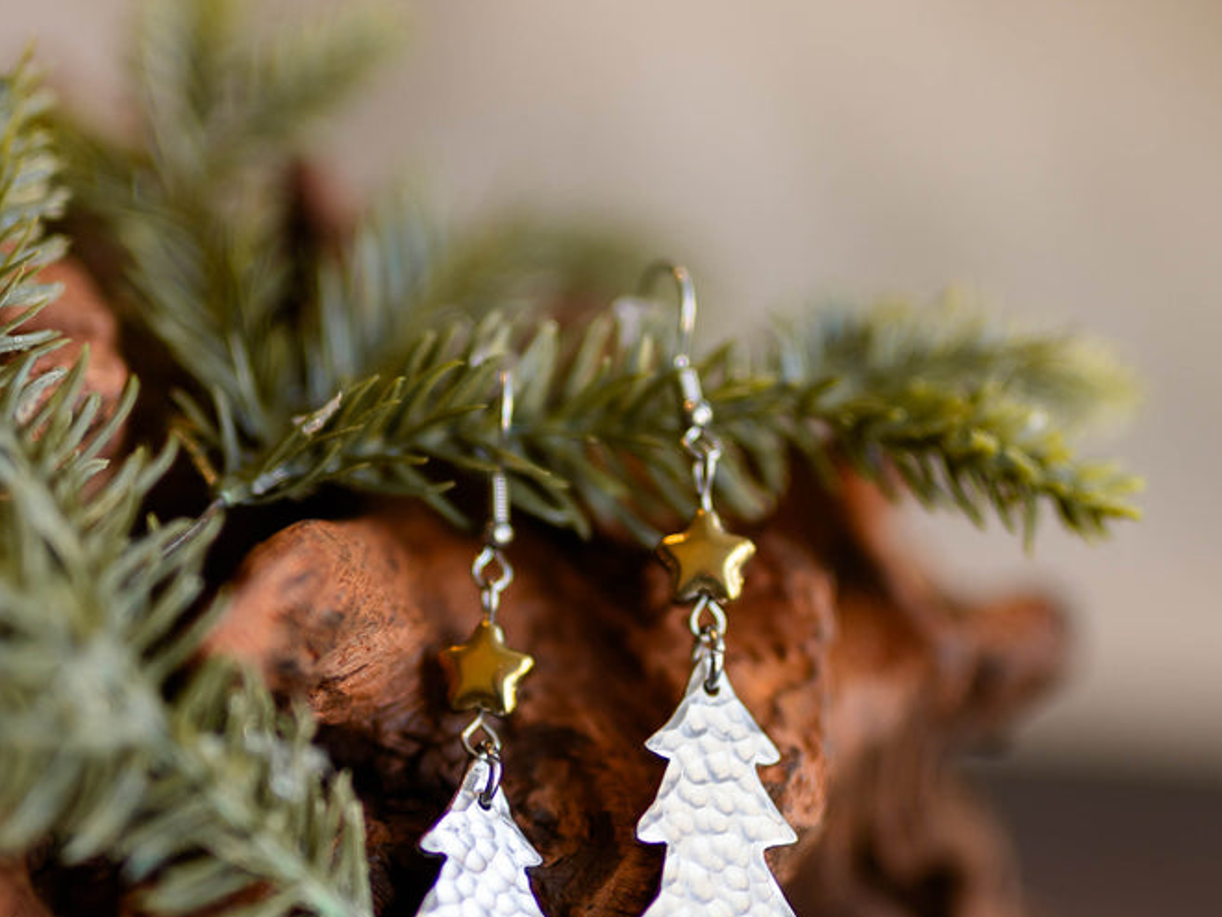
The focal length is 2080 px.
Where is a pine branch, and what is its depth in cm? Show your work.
Position in the image: (637, 430)
Edges: (223, 430), (1126, 482)
Size in pixels = √((1126 - 223)² + (482 - 430)²) = 904 px
Physical size ≈ 7.2 cm
Distance = focal length · physical size / size in pixels = 2080 · 7.2 / 904 = 16.6 cm
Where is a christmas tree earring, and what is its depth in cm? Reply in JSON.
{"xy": [711, 743], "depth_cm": 15.3}
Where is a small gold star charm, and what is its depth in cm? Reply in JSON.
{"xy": [706, 558], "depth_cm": 16.0}
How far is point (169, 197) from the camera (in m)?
0.191
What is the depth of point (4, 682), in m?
0.127
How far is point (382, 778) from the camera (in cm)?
16.0
